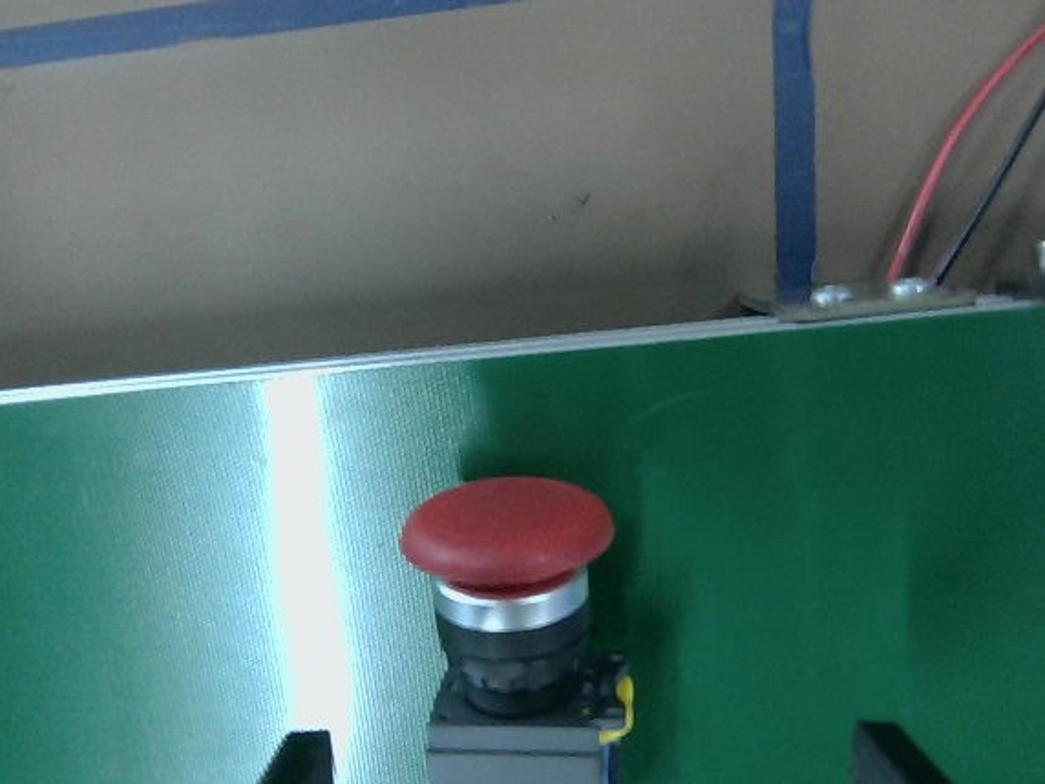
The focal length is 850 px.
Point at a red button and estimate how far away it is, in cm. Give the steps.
Position in the image: (497, 538)
Endpoints: (402, 537), (611, 537)
Size in the image = 611 - 402 = 209 px
Real size ≈ 3.9 cm
Depth = focal length · real size / size in the image = 850 · 3.9 / 209 = 15.9 cm
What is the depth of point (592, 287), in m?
0.23
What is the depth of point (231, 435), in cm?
18.3
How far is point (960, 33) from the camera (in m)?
0.21
